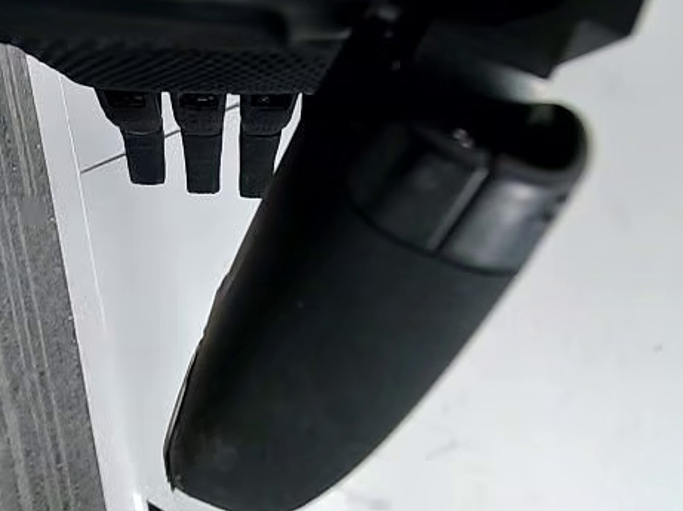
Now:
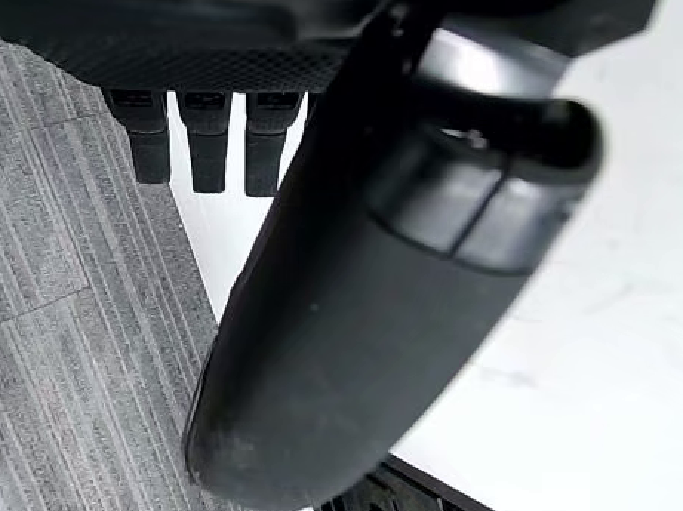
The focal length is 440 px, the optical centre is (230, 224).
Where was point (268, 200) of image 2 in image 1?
[170, 310]
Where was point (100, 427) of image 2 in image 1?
out of view
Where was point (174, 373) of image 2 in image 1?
[35, 481]
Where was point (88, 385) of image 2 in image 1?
out of view
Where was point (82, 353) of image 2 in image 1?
out of view
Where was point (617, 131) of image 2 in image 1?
hidden
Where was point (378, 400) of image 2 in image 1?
on the gripper
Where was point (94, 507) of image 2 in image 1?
out of view
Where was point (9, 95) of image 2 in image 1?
out of view
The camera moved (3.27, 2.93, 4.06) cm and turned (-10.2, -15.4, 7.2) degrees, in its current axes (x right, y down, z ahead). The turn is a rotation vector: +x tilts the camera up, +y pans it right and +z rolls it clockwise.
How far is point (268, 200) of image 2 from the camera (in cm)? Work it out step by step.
Match in image 1: (170, 310)
Lens distortion: small
Without the rotation = (170, 310) rotated by (10.2, 15.4, -7.2) degrees = (295, 230)
Parallax in y = 230 − 200 = 30 px
Pixels from centre = 230 − 224 = 6 px
Depth = (focal length × move down − pixels from centre × move ahead) / parallax = (440 × 2.93 − 6 × 4.06) / 30 = (1289.2 − 24.36) / 30 = 1264.84 / 30 = 42.2 cm
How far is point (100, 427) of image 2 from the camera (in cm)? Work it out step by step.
Match in image 1: out of view, so can't triangulate
Depth ≈ 59.6 cm
